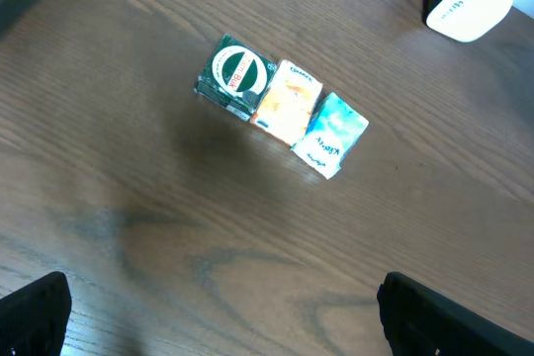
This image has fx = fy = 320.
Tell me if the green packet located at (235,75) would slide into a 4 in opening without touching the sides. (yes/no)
yes
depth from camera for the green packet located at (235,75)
12.1 in
